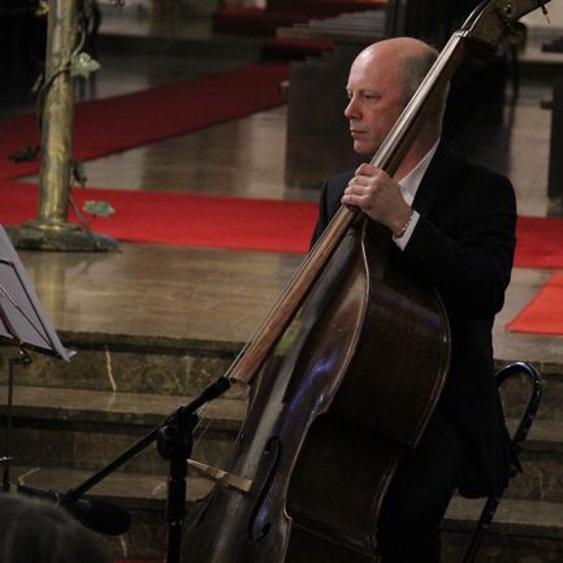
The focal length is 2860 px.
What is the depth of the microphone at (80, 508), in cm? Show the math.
Edge pixels: (17, 485), (129, 529)
True size across the line of sight: about 21.4 cm
Size in the image = sqrt((129 - 17)^2 + (529 - 485)^2) = 120 px
Distance = focal length * true size / size in the image = 2860 * 21.4 / 120 = 510.0 cm
